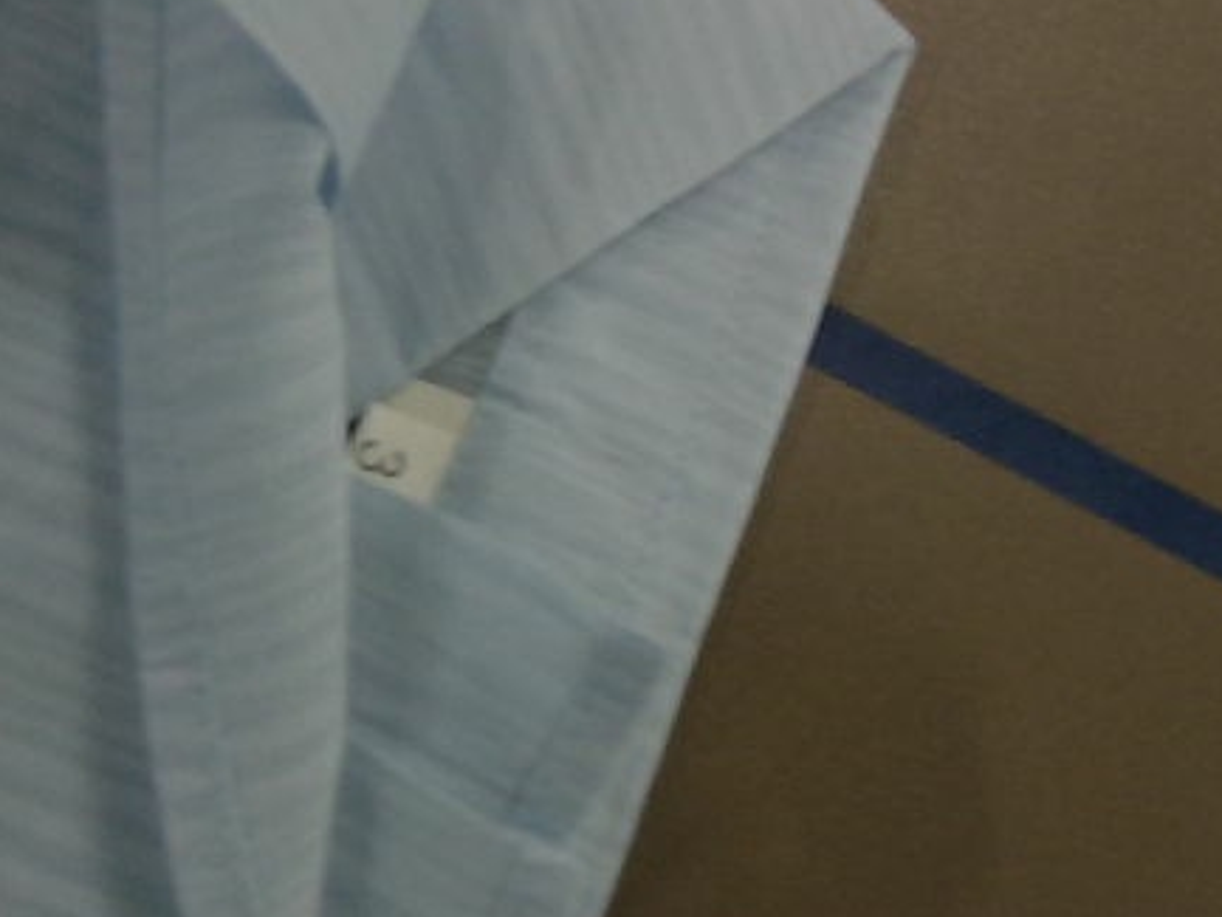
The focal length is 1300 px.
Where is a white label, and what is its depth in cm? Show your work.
Position in the image: (404, 438)
Opposite edges: (384, 487), (431, 384)
Size in the image = sqrt((431 - 384)^2 + (487 - 384)^2) = 113 px
Actual size: about 1.4 cm
Distance = focal length * actual size / size in the image = 1300 * 1.4 / 113 = 16.1 cm
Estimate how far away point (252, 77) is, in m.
0.156
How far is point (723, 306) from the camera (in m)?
0.177
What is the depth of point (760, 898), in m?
0.170
